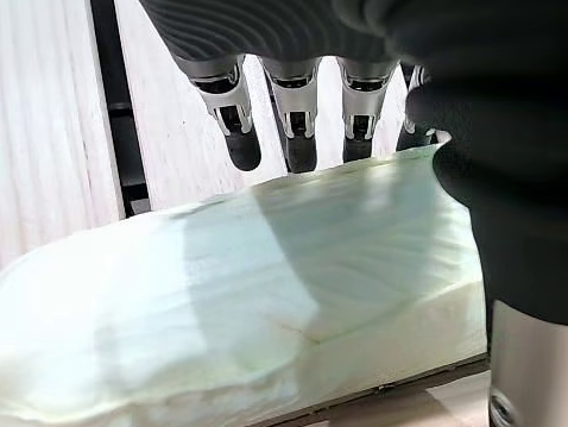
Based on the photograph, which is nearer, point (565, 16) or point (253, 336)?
point (565, 16)

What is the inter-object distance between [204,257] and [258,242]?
0.047 ft

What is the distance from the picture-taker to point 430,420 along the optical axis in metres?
0.078

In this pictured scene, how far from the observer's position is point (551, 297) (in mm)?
47

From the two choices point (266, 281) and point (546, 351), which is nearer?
point (546, 351)

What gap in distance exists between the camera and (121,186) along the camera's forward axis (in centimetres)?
17.5

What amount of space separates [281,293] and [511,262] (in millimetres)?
55

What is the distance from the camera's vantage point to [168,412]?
0.275 ft

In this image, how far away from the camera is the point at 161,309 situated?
9.2cm

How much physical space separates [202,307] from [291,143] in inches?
3.39

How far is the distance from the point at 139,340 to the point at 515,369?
7.9 centimetres

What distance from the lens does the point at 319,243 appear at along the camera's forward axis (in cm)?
9.7

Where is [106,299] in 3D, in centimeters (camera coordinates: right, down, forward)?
(-4.3, 2.1, 9.5)

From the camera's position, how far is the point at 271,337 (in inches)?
3.40

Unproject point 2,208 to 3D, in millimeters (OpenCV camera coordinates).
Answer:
(-114, -1, 170)

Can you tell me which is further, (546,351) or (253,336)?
(253,336)

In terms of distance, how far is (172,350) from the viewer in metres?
0.087

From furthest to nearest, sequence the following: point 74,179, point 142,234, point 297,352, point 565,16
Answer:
point 74,179 → point 142,234 → point 297,352 → point 565,16

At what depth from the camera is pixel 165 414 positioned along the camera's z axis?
0.275 feet

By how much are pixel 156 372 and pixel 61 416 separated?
22 mm

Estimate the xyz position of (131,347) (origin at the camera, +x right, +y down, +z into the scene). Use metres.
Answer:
(-0.035, 0.031, 0.088)

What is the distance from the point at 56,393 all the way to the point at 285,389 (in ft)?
0.166

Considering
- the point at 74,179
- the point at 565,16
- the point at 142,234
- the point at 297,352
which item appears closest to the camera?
the point at 565,16
